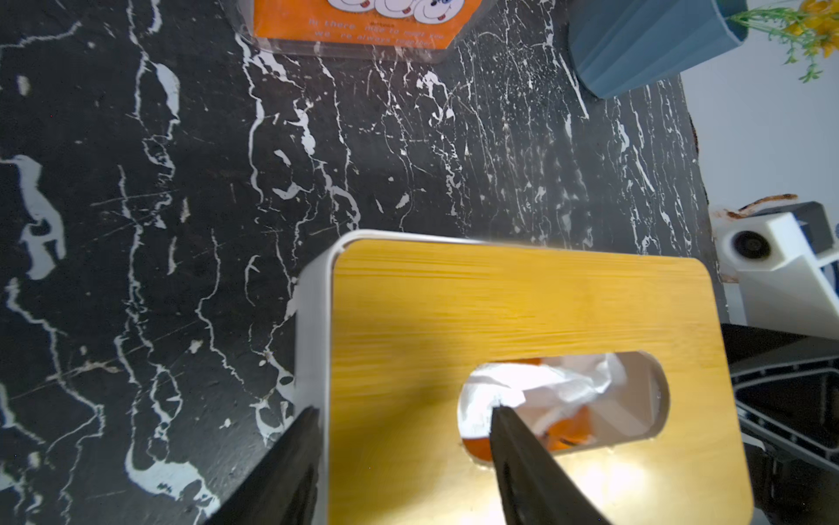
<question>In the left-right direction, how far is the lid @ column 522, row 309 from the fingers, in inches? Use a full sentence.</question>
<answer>Taken left-right from the claw, the lid @ column 522, row 309 is located 1.8 in right.</answer>
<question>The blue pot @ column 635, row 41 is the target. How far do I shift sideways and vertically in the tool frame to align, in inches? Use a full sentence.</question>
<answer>To center the blue pot @ column 635, row 41 on the tool axis, the gripper moves 8.9 in right and 5.4 in up.</answer>
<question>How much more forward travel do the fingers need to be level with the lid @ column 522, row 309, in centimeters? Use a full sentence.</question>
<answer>The approach depth from the fingertips to the lid @ column 522, row 309 is about 3.7 cm.</answer>
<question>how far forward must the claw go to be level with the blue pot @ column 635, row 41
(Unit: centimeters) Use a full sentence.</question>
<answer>Along the gripper's pointing direction, the blue pot @ column 635, row 41 lies ahead of the fingertips by 29.0 cm.</answer>
